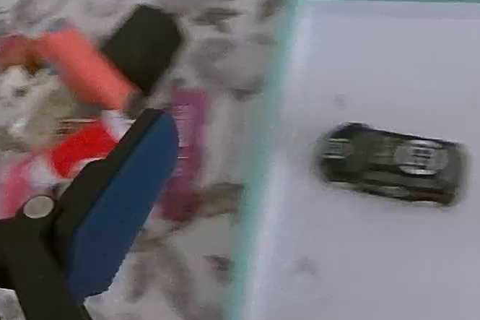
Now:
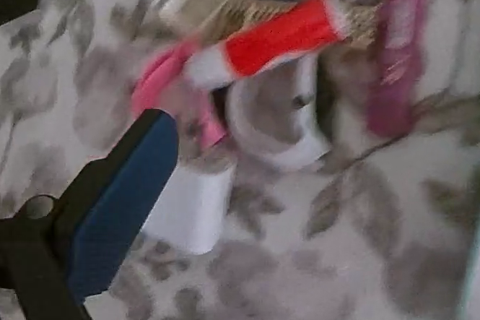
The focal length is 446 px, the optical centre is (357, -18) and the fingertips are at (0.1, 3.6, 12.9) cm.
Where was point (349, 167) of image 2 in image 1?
[155, 246]
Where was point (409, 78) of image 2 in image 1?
[188, 173]
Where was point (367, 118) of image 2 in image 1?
[162, 207]
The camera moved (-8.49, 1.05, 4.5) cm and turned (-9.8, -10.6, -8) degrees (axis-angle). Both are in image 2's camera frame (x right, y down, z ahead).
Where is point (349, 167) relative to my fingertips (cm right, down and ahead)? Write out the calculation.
In image 1: (155, 246)
Lens distortion: too large to triangulate
Estimated depth ≈ 18.7 cm
Right of the camera ≈ -0.4 cm
Down from the camera ≈ 8.3 cm
From the fingertips = (right, down, depth) - fingertips = (-0.4, 8.3, 18.7) - (0.1, 3.6, 12.9) = (-0.5, 4.7, 5.8) cm
Is that point where the fingertips would close? no
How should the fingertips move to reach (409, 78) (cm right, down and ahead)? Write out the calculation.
In image 1: (188, 173)
Lens distortion: too large to triangulate
Estimated depth ≈ 19.8 cm
Right of the camera = (x - centre x) · depth / focal length = (409 - 357) · 19.8 / 446 = 2.3 cm
Down from the camera = (y - centre y) · depth / focal length = (78 - (-18)) · 19.8 / 446 = 4.3 cm
From the fingertips = (right, down, depth) - fingertips = (2.3, 4.3, 19.8) - (0.1, 3.6, 12.9) = (2.2, 0.7, 6.9) cm
Is that point where the fingertips would close? no
